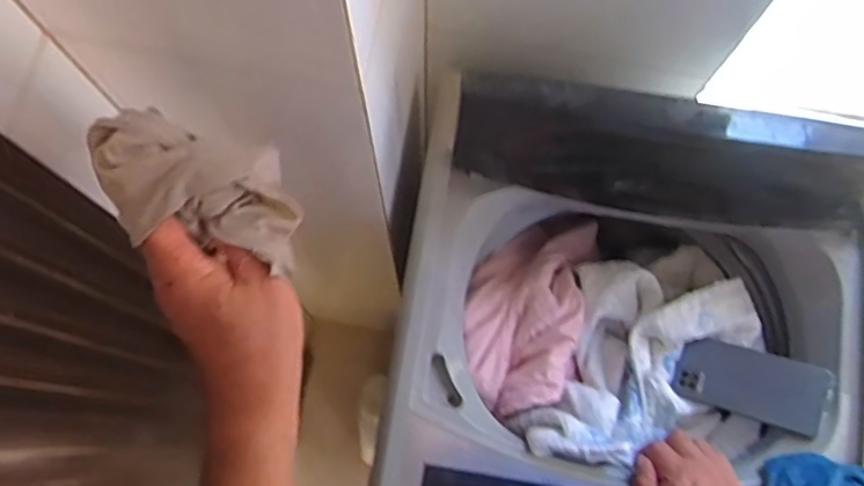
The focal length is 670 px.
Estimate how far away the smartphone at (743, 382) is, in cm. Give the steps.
Edges: (679, 358), (826, 405)
Actual size across the view ~ 17.7 cm
Apparent size = sqrt((826 - 679)**2 + (405 - 358)**2) = 154 px
Depth = focal length * actual size / apparent size = 670 * 17.7 / 154 = 77.0 cm
